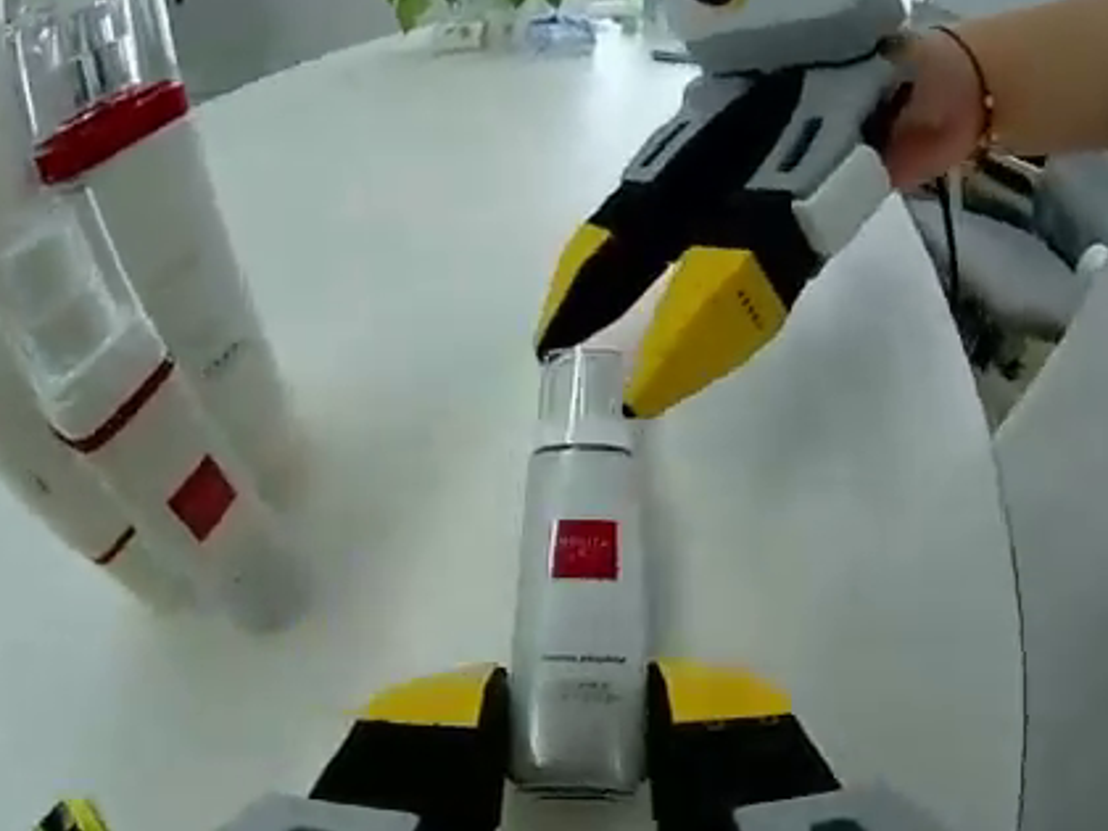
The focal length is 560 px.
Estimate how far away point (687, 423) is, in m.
0.18
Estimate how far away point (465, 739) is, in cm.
7.7
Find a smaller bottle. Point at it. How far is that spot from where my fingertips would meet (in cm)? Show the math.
Where the fingertips would meet: at (551, 625), depth ≈ 12.4 cm
Smaller bottle: at (581, 600), depth ≈ 10.7 cm
Forward = object depth - fingertip depth = 10.7 - 12.4 = -1.7 cm
Right of the fingertips ≈ 0.6 cm
Down from the fingertips ≈ -1.3 cm
Straight-line distance = √(forward² + right² + down²) = √((-1.7)² + 0.6² + (-1.3)²) = 2.2 cm
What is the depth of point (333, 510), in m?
0.16
